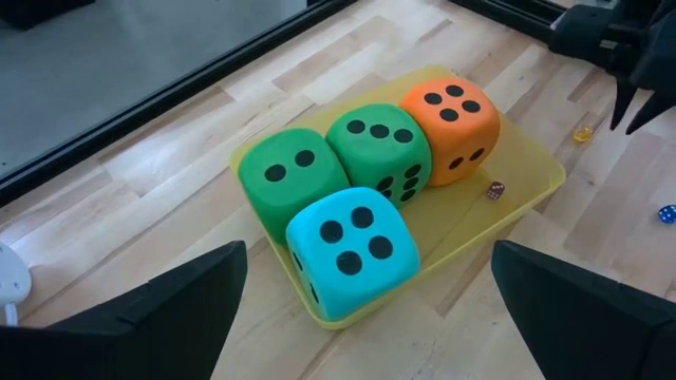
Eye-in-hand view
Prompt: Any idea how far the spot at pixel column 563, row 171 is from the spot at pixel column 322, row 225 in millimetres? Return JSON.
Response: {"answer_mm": 296}

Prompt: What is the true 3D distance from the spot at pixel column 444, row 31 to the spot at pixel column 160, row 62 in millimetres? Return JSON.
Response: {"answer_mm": 1916}

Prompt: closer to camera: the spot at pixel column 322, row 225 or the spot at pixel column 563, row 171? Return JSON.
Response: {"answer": "spot at pixel column 322, row 225"}

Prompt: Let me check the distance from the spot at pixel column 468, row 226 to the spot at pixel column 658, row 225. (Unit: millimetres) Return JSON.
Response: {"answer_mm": 192}

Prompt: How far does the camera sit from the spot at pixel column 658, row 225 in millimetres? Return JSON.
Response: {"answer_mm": 341}

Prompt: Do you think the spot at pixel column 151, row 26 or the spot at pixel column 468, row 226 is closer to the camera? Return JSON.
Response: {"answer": "spot at pixel column 468, row 226"}

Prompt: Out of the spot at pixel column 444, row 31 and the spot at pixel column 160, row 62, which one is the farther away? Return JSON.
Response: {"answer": "spot at pixel column 160, row 62"}

